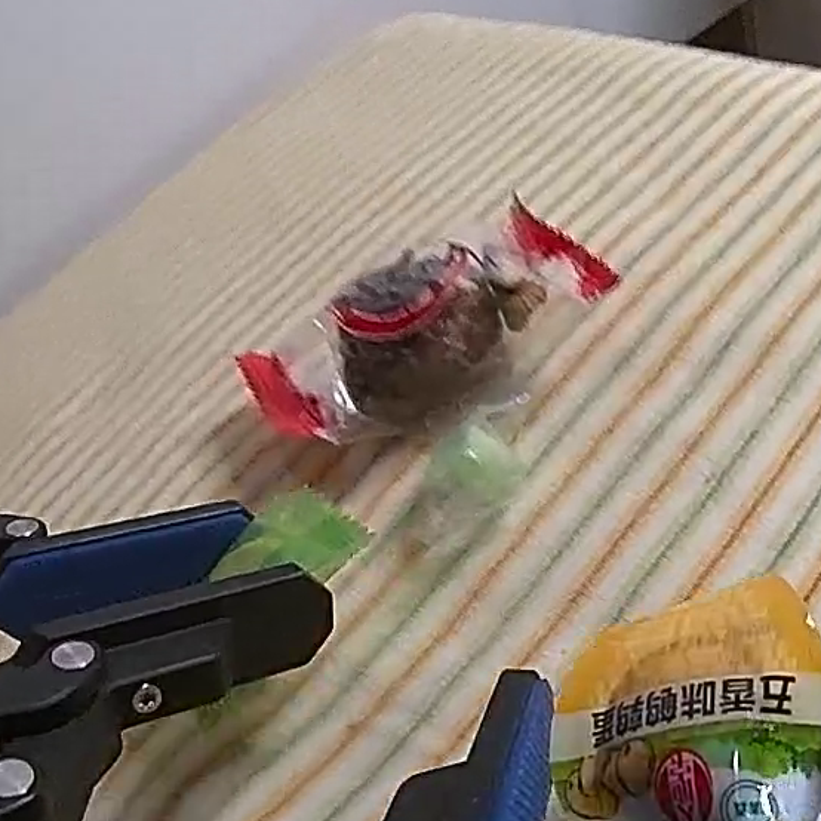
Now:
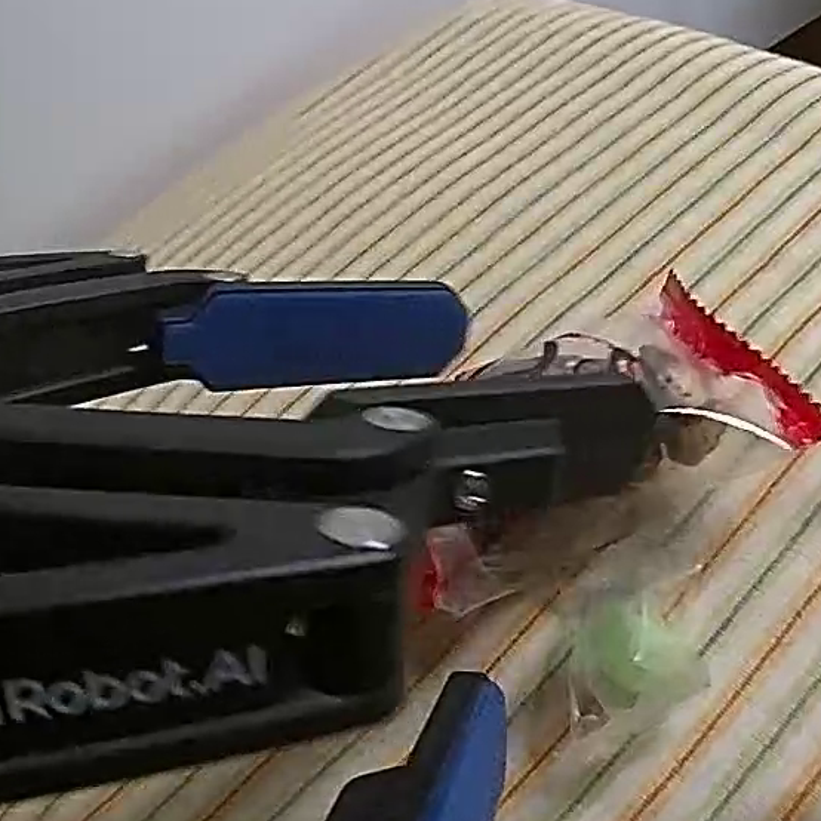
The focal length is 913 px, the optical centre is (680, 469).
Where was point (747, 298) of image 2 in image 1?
[585, 219]
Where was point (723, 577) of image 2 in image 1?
[552, 413]
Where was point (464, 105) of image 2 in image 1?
[373, 109]
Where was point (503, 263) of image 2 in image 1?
[398, 219]
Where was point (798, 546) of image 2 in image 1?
[610, 383]
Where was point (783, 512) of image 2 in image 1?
[600, 365]
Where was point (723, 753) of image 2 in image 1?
[546, 532]
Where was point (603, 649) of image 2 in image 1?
[451, 460]
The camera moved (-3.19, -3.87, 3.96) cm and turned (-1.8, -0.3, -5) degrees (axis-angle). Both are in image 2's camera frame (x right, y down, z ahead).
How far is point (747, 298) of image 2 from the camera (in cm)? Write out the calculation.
Same point in image 1: (585, 219)
Lens distortion: too large to triangulate
Depth by eye ≈ 18.9 cm
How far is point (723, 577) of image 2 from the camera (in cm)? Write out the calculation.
Same point in image 1: (552, 413)
Lens distortion: small
Without the rotation = (552, 413) rotated by (1.8, 0.3, 5) degrees = (563, 373)
Shift in y = 373 - 577 = -204 px
Pixels from centre = 373 - 469 = -96 px
Depth = (focal length · move down - pixels from centre · move ahead) / shift = (913 · (-3.87) - (-96) · 3.96) / (-204) = (-3533.31 - (-380.16)) / (-204) = -3153.15 / (-204) = 15.5 cm
